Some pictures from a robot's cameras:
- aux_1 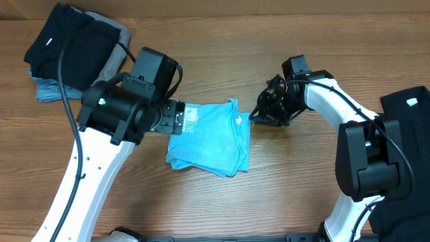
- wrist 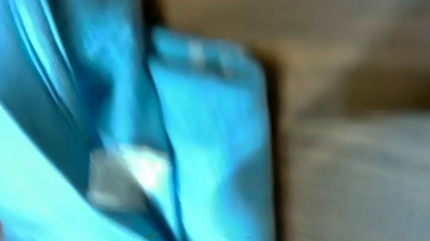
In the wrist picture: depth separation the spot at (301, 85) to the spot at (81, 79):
0.9 inches
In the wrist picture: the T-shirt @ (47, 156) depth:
5.7 inches
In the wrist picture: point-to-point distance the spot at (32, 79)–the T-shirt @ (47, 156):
1.2 inches
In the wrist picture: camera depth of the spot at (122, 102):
5.1 inches
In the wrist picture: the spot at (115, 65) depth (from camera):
5.1 inches
